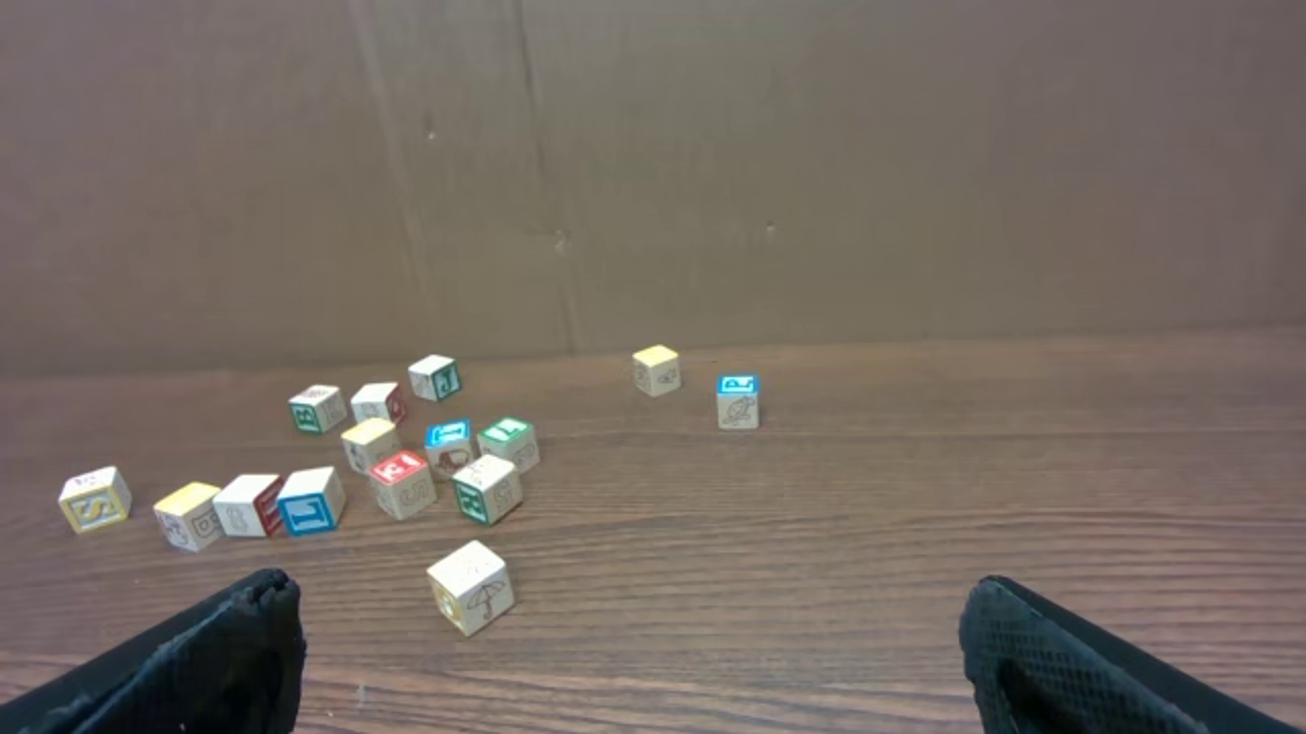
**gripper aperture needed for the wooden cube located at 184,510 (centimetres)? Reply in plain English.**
3.4 cm, roughly.

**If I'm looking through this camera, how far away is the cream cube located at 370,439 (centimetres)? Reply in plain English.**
Its depth is about 47.9 cm.

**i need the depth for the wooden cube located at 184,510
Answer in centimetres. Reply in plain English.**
The camera is 41.9 cm from the wooden cube located at 184,510.

